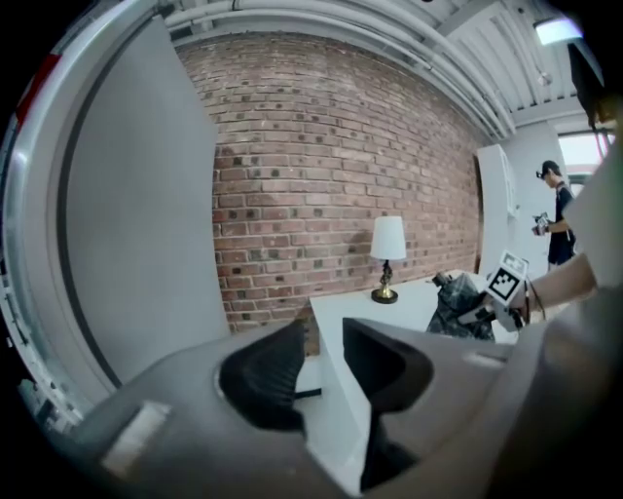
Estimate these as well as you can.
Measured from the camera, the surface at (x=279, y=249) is 61.1 centimetres away.
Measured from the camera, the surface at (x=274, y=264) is 61.2 centimetres away.
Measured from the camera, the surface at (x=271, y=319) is 63.3 centimetres away.
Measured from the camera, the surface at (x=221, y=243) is 54.8 centimetres away.
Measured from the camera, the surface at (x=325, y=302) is 62.6 centimetres away.
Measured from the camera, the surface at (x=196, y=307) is 32.4 centimetres away.
